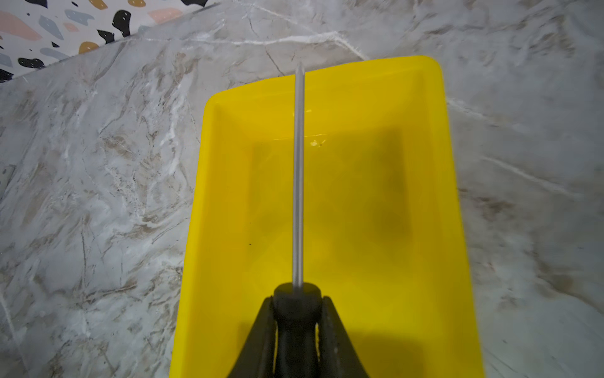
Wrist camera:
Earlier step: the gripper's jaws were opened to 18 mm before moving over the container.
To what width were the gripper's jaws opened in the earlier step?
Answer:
The gripper's jaws were opened to 18 mm.
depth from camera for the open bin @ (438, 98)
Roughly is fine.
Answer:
Roughly 132 mm from the viewpoint.
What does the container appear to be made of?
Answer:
Plastic
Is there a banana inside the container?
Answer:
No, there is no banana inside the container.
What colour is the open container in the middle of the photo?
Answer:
Bright yellow
